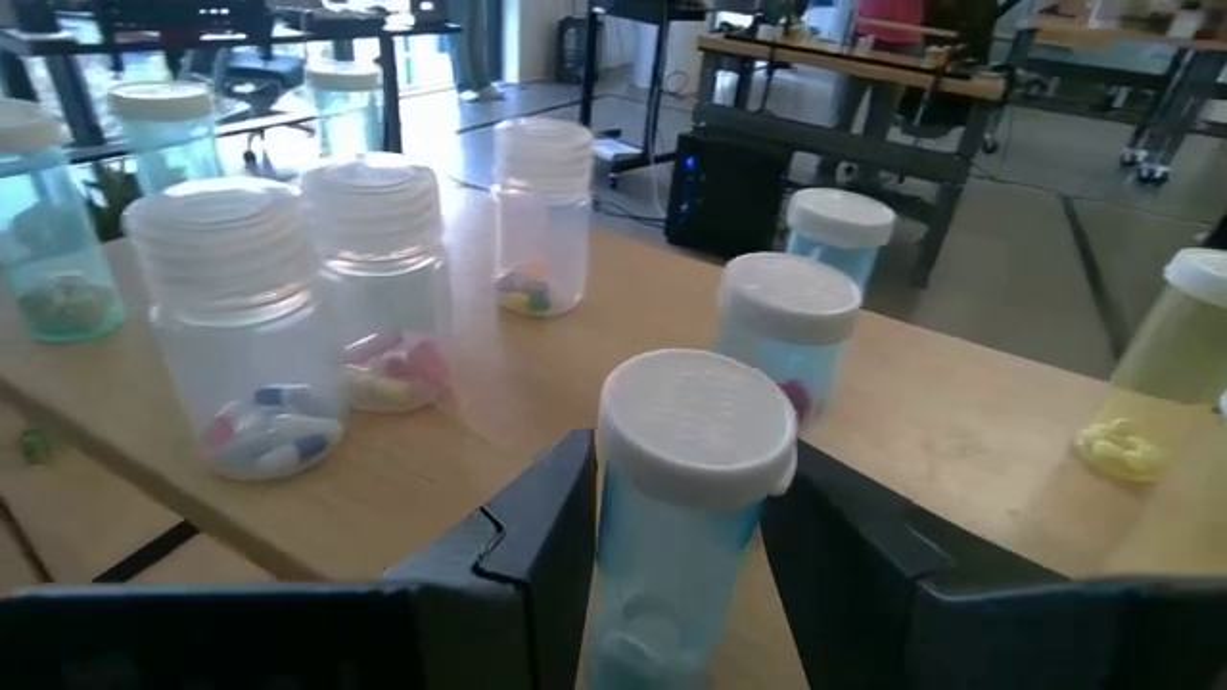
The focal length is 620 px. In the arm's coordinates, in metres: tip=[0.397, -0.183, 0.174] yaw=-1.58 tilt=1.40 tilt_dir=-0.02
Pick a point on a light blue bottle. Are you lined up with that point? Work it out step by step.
Light blue bottle: at (693, 503)
Going straight down, the gripper lands at: (685, 452)
Error right in the image ≈ -0.003 m
Error up in the image ≈ -0.028 m
Image right, in the arm's axes = (cos(yaw), sin(yaw)) = (cos(-1.58), sin(-1.58)) = (-0.009, -1.000)
Image up, in the arm's axes = (-sin(yaw), cos(yaw)) = (1.000, -0.009)
Move = error right × image right + error up × image up = -0.003 × (-0.009, -1.000) + (-0.028) × (1.000, -0.009) = (-0.028, 0.003) m
Goal = tip + move = (0.397, -0.183) + (-0.028, 0.003) = (0.369, -0.180) m
Length of the move = √((-0.028)² + 0.003²) = 0.028 m
Lined up (within 0.02 m)? 0.028 ≥ 0.02, so no
